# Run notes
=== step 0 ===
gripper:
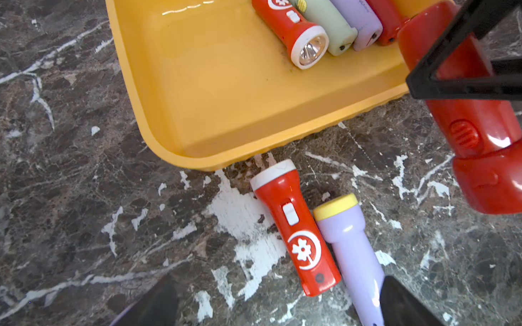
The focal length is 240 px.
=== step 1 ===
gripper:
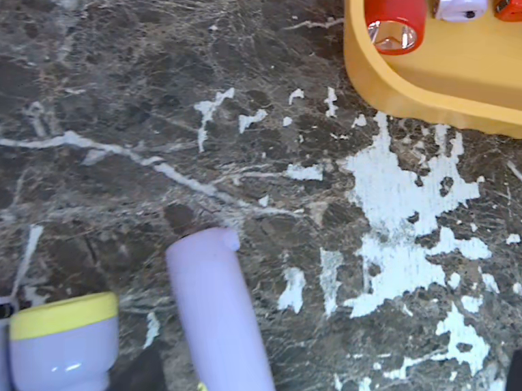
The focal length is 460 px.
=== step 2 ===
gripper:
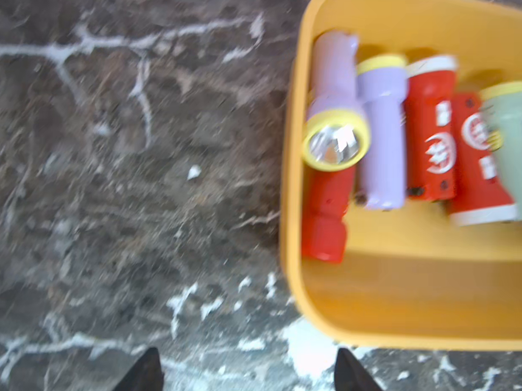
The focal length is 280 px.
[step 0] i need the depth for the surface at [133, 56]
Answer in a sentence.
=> The depth at the surface at [133, 56] is 243 mm.
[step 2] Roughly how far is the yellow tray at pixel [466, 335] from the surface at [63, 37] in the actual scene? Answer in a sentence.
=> As the crow flies, the yellow tray at pixel [466, 335] to the surface at [63, 37] is 386 mm.
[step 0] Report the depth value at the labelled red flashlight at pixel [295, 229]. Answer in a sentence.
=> The estimated depth of the labelled red flashlight at pixel [295, 229] from the camera is 219 mm.
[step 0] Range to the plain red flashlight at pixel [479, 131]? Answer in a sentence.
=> From where the picture was taken, the plain red flashlight at pixel [479, 131] is about 125 mm away.
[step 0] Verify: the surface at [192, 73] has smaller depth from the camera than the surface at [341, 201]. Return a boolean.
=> false
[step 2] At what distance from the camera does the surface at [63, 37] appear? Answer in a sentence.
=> The surface at [63, 37] is at a depth of 231 mm.
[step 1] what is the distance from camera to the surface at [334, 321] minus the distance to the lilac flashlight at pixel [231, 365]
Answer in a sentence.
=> The difference in camera distance, the surface at [334, 321] minus the lilac flashlight at pixel [231, 365], is 40 mm.
